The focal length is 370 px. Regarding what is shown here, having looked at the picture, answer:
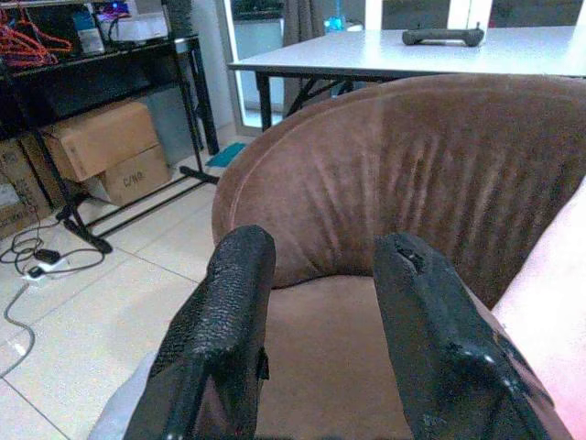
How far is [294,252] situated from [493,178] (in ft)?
1.171

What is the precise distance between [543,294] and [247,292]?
415mm

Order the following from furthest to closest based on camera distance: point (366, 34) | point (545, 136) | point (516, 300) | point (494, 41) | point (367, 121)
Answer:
point (366, 34) > point (494, 41) > point (367, 121) > point (545, 136) > point (516, 300)

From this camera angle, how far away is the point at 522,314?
396 mm

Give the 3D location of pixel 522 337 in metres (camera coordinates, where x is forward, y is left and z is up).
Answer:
(0.380, -0.228, -0.120)

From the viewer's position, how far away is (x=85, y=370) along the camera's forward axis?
3.420ft

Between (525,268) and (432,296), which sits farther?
(525,268)

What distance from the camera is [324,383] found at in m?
0.518

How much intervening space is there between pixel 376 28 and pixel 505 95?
0.922 metres

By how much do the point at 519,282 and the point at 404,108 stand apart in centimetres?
35.6

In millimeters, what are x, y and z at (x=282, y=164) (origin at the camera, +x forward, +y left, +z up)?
(666, 29, 99)

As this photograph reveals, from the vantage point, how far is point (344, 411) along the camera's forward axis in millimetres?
481

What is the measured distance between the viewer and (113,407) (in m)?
0.583

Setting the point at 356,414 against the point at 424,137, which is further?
the point at 424,137

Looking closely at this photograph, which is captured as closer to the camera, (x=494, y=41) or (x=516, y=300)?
(x=516, y=300)

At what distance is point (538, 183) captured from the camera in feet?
1.748

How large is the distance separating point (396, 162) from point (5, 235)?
1.777m

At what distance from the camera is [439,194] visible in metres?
0.620

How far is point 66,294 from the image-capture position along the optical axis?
1307 millimetres

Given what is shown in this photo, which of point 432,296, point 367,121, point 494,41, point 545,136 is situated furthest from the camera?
point 494,41

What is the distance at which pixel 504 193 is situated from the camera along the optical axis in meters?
0.561

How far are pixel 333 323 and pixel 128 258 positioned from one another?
1099 mm

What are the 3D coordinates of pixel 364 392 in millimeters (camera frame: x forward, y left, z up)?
(504, -89, -233)
